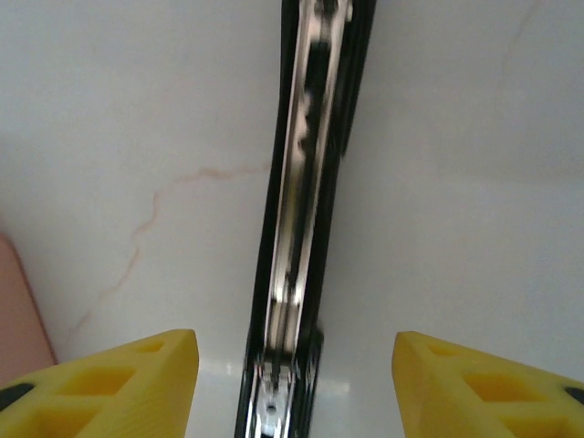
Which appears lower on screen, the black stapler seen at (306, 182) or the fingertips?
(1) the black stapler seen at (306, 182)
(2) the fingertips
(2)
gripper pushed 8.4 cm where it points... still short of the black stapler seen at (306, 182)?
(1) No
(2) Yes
(1)
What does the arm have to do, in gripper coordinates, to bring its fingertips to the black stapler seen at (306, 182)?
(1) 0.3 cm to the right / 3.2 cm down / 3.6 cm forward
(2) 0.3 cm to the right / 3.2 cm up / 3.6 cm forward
(2)
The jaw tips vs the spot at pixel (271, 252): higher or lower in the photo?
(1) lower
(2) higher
(1)
